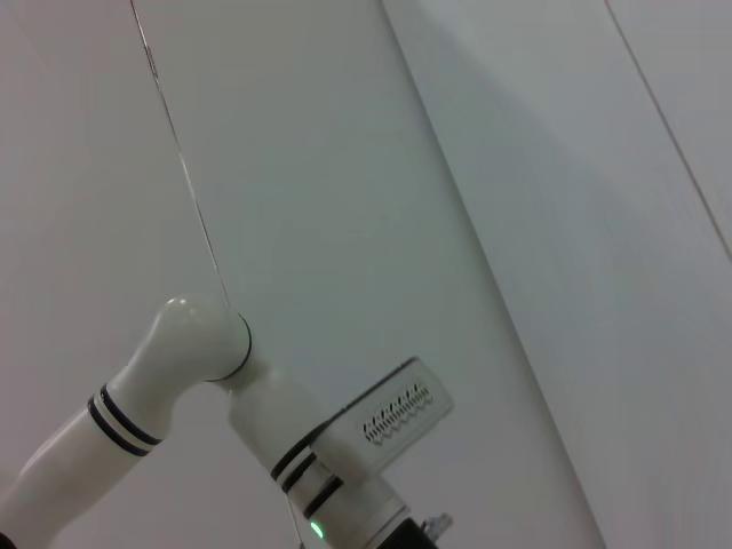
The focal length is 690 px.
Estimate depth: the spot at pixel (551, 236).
About 97 cm
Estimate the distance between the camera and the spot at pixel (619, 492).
About 95 cm
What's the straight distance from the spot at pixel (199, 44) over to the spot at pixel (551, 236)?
About 61 cm
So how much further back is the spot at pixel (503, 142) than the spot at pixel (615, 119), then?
About 19 cm
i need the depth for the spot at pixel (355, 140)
About 111 cm
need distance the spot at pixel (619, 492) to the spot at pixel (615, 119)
About 50 cm
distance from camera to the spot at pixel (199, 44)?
About 108 cm
